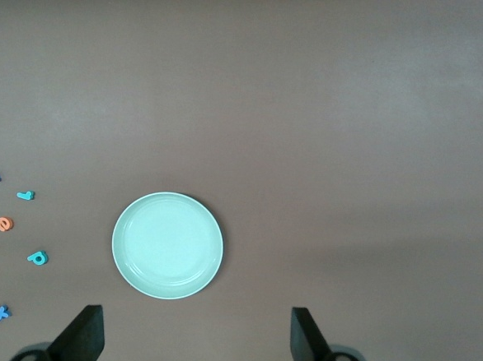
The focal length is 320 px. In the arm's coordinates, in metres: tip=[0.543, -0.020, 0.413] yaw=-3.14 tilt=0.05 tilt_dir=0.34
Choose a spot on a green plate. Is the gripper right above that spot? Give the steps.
Green plate: at (168, 244)
Where the gripper would land: (223, 201)
Offset right in the picture ≈ -0.102 m
Offset up in the picture ≈ -0.079 m
Picture right, in the arm's axes = (cos(yaw), sin(yaw)) = (cos(-3.14), sin(-3.14)) = (-1.000, -0.002)
Picture up, in the arm's axes = (-sin(yaw), cos(yaw)) = (0.002, -1.000)
Move = offset right × picture right + offset up × picture up = -0.102 × (-1.000, -0.002) + (-0.079) × (0.002, -1.000) = (0.102, 0.079) m
New position = tip + move = (0.543, -0.020) + (0.102, 0.079) = (0.645, 0.059) m
Length of the move = √(0.102² + 0.079²) = 0.129 m
Lined up (within 0.02 m)? 0.129 ≥ 0.02, so no
